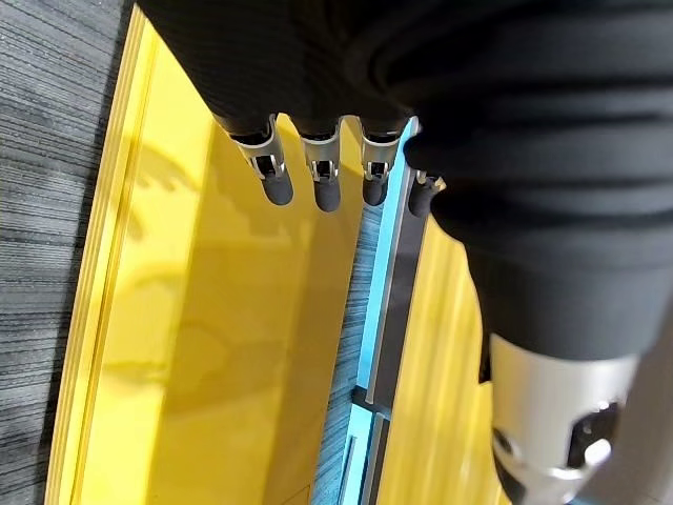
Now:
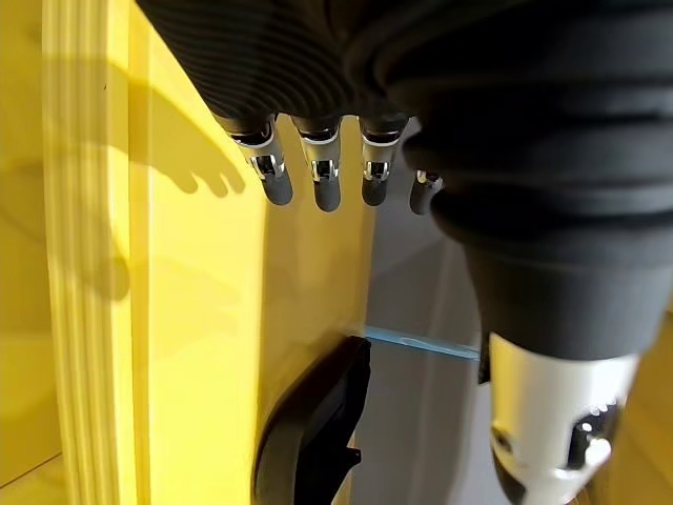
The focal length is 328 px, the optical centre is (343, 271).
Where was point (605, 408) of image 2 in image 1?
on the gripper
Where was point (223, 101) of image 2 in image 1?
on the gripper
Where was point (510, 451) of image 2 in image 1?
on the gripper
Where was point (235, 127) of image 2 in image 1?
on the gripper
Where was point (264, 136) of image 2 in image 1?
on the gripper
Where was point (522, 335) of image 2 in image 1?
on the gripper
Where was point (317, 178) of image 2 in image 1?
on the gripper
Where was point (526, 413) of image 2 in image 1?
on the gripper
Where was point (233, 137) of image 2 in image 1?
on the gripper
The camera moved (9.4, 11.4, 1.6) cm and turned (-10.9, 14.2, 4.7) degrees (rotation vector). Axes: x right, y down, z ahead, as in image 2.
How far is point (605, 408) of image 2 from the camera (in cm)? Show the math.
In image 1: it moves with the camera, so can't triangulate
Depth by eye ≈ 6.2 cm
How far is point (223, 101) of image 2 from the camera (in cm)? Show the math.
In image 1: it moves with the camera, so can't triangulate
Depth by eye ≈ 9.4 cm
